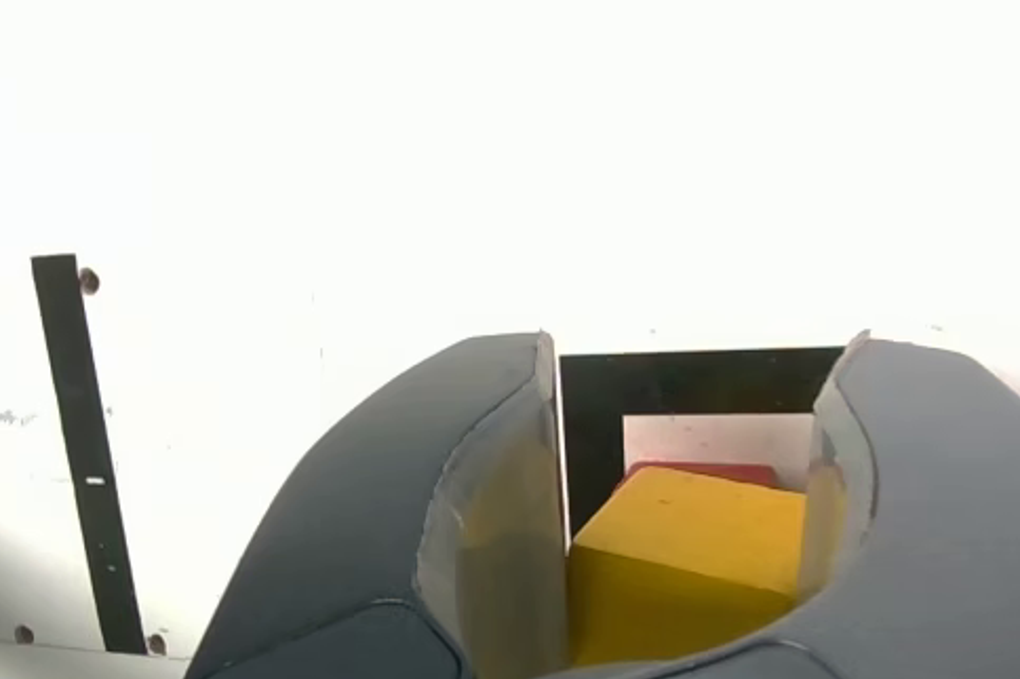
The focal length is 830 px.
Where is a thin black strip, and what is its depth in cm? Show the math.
Pixel: (53, 273)
Edges: (52, 256), (124, 653)
Size in pixels = sqrt((124 - 52)^2 + (653 - 256)^2) = 403 px
Actual size ≈ 14.9 cm
Depth = focal length * actual size / size in pixels = 830 * 14.9 / 403 = 30.7 cm
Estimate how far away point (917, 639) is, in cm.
6.2
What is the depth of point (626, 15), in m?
0.219
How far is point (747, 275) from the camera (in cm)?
22.4
